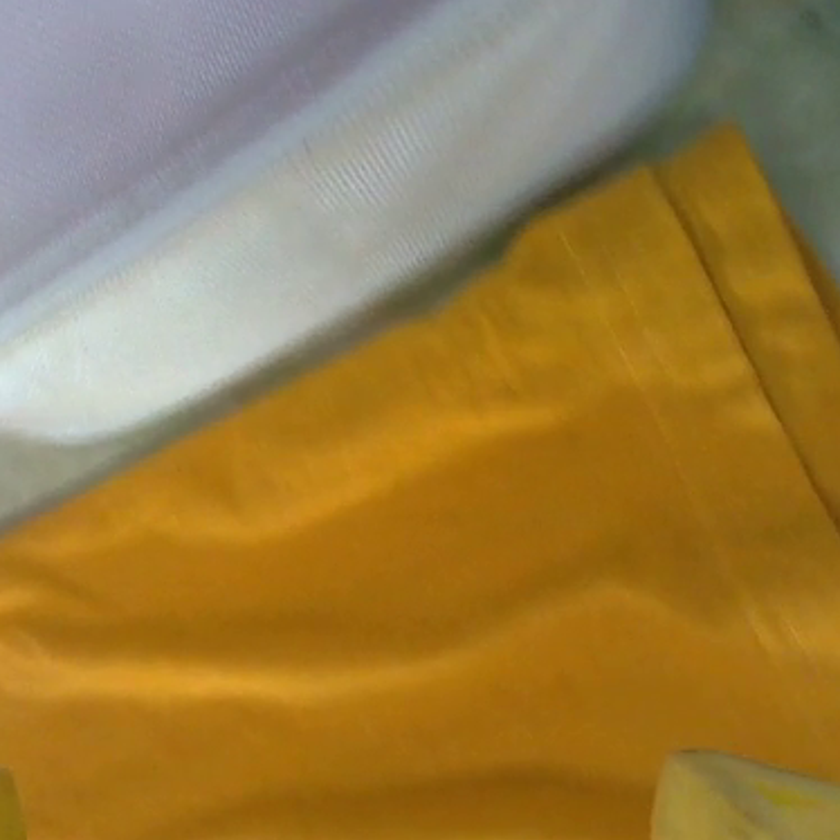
Q: For the white case at pixel (x=12, y=176) to come early in a sideways sweep across the picture, which side should the sweep start on, left or right?
[A] left [B] right
A: [A] left
Q: If the image is split into two equal columns numbered 0 and 1 from the right, which holds the white case at pixel (x=12, y=176), column 0 or column 1?
[A] column 1 [B] column 0
A: [A] column 1
